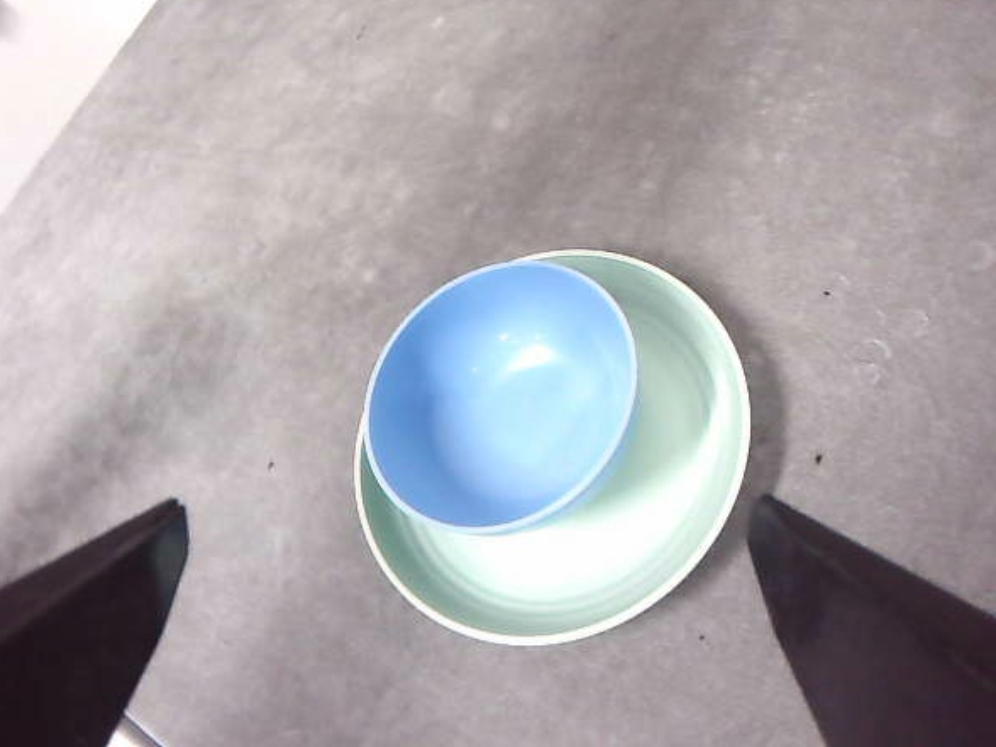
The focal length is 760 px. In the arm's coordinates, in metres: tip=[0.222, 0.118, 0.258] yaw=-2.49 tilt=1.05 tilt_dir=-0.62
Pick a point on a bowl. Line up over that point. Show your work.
Bowl: pixel (497, 395)
Spot straight below the gripper: (747, 727)
Error right in the picture ~ -0.094 m
Error up in the picture ~ 0.162 m
Picture right, in the arm's axes = (cos(yaw), sin(yaw)) = (cos(-2.49), sin(-2.49)) = (-0.795, -0.606)
Picture up, in the arm's axes = (-sin(yaw), cos(yaw)) = (0.606, -0.795)
Move = error right * picture right + error up * picture up = -0.094 * (-0.795, -0.606) + 0.162 * (0.606, -0.795) = (0.173, -0.072) m
New position = tip + move = (0.222, 0.118) + (0.173, -0.072) = (0.395, 0.046) m
Distance to move = sqrt(0.173**2 + (-0.072)**2) = 0.187 m
Lined up before moving (within 0.02 m)? 0.187 >= 0.02, so no
